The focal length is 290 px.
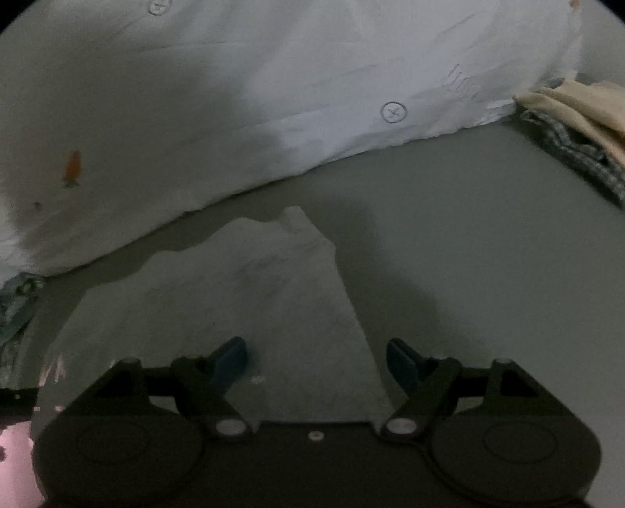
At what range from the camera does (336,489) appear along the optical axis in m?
0.039

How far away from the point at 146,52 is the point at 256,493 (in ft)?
1.164

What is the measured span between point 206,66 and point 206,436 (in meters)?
0.317

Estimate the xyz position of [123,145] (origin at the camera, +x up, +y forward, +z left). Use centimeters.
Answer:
(15.4, 27.0, 23.9)

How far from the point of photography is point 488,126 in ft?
1.064

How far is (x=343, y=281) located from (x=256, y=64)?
9.32 inches

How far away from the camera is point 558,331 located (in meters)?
0.141

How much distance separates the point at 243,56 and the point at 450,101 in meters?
0.248

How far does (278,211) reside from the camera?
310mm

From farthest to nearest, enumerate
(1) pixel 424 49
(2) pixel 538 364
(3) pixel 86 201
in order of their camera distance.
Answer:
(3) pixel 86 201 → (1) pixel 424 49 → (2) pixel 538 364

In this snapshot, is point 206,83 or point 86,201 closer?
point 206,83

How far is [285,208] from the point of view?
0.981ft

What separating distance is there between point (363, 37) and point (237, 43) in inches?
5.12

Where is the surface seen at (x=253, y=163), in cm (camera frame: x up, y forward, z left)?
(13.2, 32.9, 7.9)

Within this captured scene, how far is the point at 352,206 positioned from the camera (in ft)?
0.915

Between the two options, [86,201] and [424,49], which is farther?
[86,201]

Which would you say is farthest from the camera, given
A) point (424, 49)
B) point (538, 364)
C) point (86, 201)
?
point (86, 201)

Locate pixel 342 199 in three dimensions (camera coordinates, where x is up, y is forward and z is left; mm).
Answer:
(74, 291, -24)

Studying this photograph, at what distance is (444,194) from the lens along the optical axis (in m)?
0.256

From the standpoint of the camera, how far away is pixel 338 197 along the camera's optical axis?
0.969ft

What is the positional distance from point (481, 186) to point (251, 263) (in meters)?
0.234

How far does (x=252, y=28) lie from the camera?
20.7 cm

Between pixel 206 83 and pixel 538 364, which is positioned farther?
pixel 206 83
